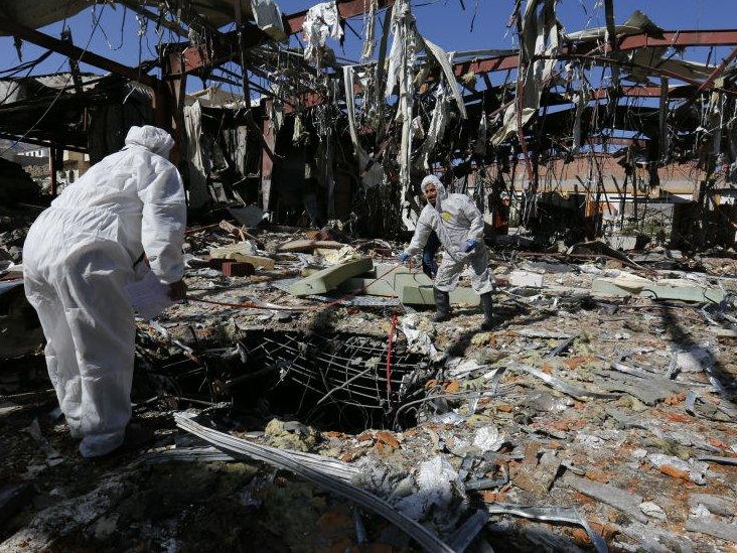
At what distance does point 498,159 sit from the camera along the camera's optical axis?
1087 cm

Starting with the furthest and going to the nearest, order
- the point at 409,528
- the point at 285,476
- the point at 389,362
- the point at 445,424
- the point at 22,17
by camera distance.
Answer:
the point at 22,17 → the point at 389,362 → the point at 445,424 → the point at 285,476 → the point at 409,528

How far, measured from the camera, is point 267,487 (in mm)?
2291

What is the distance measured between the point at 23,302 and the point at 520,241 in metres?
10.7

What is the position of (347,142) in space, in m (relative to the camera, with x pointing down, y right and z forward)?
(-3.43, -0.54, 12.17)

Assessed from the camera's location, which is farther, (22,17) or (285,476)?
(22,17)

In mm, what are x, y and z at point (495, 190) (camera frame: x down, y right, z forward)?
(-2037, 3025, 11361)

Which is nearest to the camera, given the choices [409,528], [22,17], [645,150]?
[409,528]

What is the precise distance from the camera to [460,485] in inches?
89.5

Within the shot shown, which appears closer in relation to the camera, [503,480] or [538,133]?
[503,480]

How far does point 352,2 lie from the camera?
685 centimetres

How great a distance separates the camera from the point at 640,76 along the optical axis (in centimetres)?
742

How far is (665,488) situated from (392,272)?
441 centimetres

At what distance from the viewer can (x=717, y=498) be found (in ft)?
7.68

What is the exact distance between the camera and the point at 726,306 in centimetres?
598

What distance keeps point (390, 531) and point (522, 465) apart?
0.94 m

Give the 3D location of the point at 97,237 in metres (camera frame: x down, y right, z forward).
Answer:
(-0.19, -1.33, 2.31)

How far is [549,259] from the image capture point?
33.8 feet

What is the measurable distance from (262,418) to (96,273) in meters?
2.62

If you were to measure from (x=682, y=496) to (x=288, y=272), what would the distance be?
5.70m

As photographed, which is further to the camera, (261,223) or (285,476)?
(261,223)

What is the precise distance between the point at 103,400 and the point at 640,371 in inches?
155

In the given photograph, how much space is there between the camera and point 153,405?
11.0 feet
